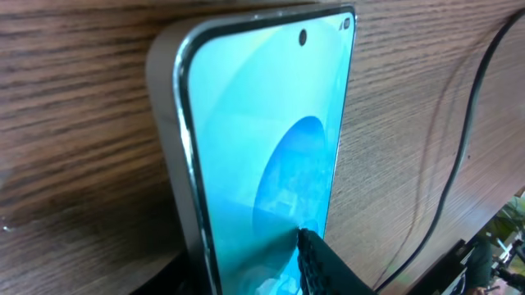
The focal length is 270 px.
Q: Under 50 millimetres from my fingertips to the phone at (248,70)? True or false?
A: false
